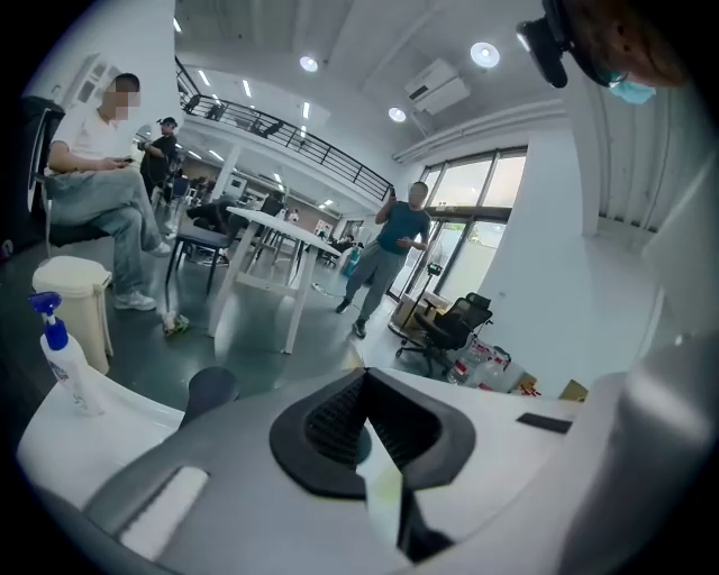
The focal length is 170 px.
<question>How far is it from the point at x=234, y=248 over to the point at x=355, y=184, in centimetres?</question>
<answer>420.3 cm.</answer>
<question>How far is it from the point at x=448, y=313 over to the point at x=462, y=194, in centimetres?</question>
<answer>307.6 cm.</answer>
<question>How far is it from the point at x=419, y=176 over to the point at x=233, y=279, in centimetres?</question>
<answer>571.9 cm.</answer>
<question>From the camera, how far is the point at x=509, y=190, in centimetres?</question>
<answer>238.3 cm.</answer>
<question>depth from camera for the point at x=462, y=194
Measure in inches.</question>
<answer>132.2 in.</answer>
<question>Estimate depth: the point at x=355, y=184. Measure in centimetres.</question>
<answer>500.6 cm.</answer>
